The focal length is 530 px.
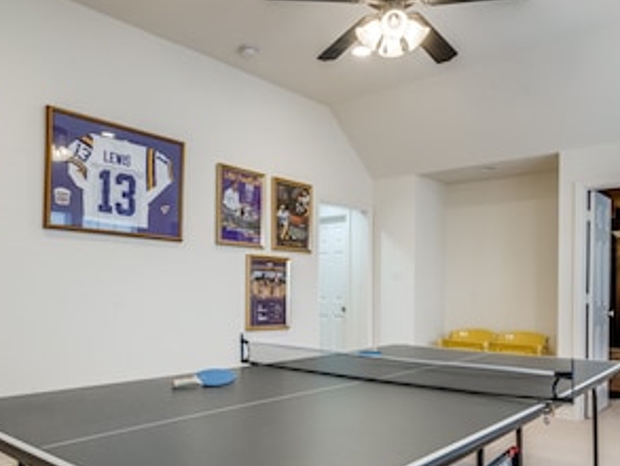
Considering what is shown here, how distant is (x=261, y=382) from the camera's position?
96.5 inches

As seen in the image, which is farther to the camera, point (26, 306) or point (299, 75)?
point (299, 75)

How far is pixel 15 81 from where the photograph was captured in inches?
146

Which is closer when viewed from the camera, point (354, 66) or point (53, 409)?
point (53, 409)

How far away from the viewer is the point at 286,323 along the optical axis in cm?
521

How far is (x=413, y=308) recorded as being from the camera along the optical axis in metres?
6.09

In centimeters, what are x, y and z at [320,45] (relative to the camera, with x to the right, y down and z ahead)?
(11, -147, 451)

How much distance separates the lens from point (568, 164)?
5.06 meters

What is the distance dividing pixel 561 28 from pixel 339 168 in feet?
8.78

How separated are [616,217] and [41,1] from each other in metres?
8.85

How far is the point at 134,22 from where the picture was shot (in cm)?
427

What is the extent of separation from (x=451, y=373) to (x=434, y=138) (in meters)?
3.53

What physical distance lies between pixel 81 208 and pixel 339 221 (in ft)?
11.2

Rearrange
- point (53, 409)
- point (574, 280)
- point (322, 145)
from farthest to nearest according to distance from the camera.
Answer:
point (322, 145) → point (574, 280) → point (53, 409)

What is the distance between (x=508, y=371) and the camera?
253 cm

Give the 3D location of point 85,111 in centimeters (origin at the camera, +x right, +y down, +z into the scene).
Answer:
(-156, -82, 402)

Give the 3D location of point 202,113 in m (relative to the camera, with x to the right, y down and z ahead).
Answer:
(-0.88, -0.97, 4.74)

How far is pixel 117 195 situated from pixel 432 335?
4.00 meters

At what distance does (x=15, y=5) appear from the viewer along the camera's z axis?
3758 mm

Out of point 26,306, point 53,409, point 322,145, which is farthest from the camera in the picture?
point 322,145

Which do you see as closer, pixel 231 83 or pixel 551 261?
pixel 231 83

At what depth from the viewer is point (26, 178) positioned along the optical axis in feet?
12.1

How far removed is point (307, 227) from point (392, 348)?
6.97 feet
